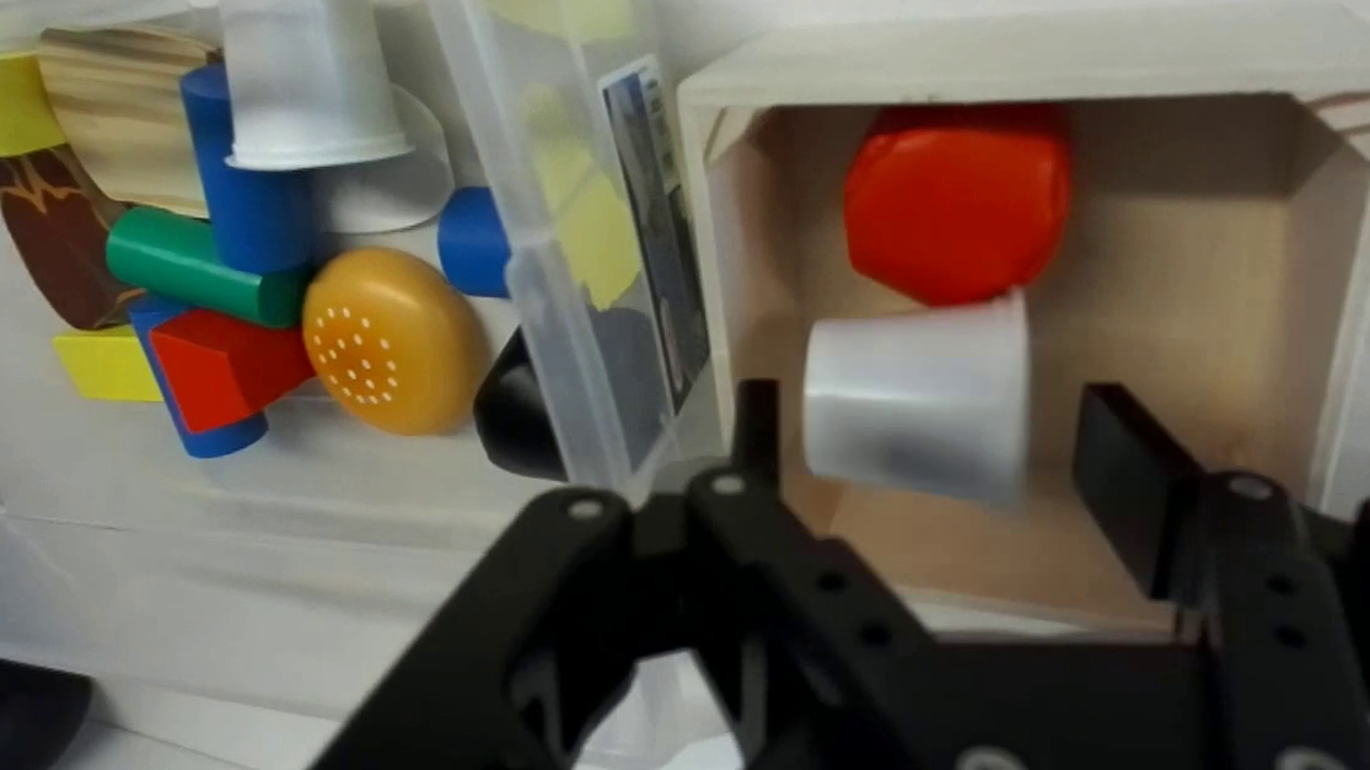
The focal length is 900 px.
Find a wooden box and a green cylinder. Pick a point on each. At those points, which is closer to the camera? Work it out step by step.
Wooden box: at (1037, 52), depth: about 18.7 cm
Green cylinder: at (203, 263), depth: about 30.4 cm
Depths: 18.7 < 30.4
Answer: wooden box
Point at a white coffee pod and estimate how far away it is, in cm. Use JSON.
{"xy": [913, 402], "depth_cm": 19.9}
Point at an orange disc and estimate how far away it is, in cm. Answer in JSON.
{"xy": [395, 339], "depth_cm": 29.8}
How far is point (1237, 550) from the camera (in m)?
0.10
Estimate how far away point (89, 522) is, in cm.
46.7
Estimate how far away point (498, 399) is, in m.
0.25
